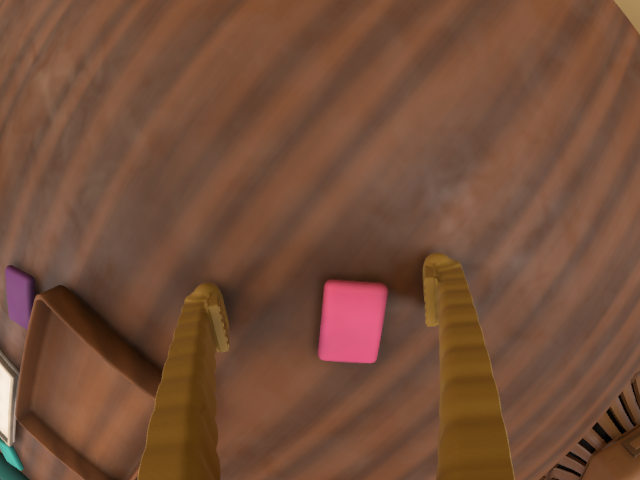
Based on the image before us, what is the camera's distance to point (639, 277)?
227 millimetres

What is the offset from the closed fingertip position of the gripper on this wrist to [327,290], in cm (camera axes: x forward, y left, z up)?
(-1.2, -0.3, 0.6)

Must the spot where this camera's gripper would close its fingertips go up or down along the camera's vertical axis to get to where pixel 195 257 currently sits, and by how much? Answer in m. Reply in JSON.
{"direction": "up", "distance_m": 0.027}

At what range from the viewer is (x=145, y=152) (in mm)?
213

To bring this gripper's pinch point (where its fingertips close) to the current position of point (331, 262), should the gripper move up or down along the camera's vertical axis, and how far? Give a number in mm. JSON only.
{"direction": "up", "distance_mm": 24}

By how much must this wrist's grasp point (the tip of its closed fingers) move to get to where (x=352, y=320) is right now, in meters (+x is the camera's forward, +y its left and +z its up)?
(-0.010, -0.020, -0.016)

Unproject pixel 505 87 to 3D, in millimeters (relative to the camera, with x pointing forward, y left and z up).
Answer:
(202, -139, 114)

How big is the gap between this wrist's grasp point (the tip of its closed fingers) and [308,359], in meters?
0.053

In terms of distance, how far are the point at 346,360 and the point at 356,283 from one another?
0.058 metres

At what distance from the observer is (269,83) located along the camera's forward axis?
0.205m

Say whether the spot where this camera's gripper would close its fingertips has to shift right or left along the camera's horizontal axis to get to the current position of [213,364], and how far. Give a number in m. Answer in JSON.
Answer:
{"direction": "left", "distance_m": 0.059}

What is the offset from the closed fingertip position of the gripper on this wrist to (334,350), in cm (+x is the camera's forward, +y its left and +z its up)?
(-0.5, -0.8, -3.9)

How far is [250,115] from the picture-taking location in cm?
20.9

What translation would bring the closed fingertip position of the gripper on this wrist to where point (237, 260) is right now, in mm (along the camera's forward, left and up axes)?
(-4, 60, 25)

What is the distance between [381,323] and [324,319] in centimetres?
4.0

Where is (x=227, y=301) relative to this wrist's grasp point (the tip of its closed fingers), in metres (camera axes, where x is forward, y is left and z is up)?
(0.002, 0.070, -0.005)

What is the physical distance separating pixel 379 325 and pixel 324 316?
39 mm

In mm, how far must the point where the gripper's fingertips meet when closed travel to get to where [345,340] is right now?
35

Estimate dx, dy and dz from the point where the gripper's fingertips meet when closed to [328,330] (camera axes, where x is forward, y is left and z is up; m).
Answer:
(-0.008, -0.003, -0.023)

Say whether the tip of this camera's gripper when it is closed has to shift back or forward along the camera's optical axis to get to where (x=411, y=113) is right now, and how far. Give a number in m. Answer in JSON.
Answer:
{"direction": "back", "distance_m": 0.023}
